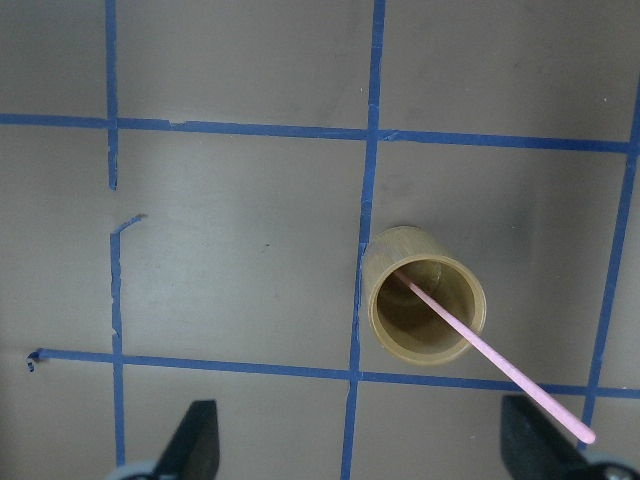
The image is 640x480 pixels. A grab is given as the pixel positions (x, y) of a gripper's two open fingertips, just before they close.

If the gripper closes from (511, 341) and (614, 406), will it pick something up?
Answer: No

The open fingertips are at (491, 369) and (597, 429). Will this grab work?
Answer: Yes

